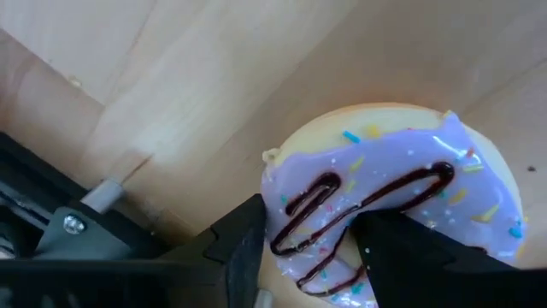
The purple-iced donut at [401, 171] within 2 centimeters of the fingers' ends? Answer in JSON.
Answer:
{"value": false}
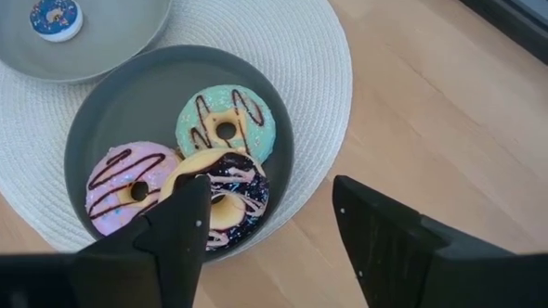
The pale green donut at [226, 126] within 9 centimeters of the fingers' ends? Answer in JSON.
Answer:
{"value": false}
